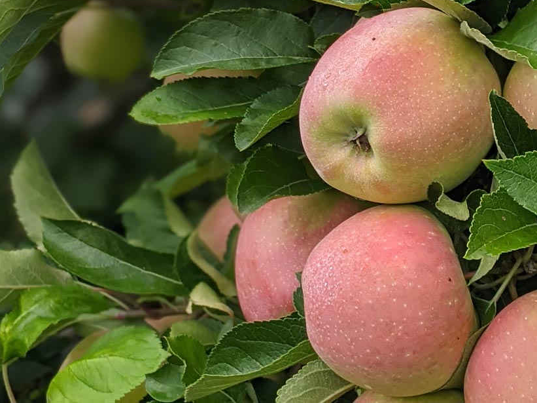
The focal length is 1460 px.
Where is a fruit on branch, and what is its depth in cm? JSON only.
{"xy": [399, 107], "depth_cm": 54.8}
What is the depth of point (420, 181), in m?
0.564
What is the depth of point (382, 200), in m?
0.576
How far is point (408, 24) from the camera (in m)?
0.563
